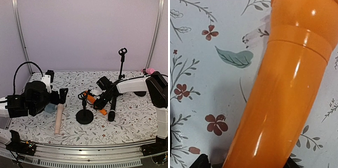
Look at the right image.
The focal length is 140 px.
Centering the claw on the orange microphone at (290, 84) means moving it 2 centimeters right and 6 centimeters up.
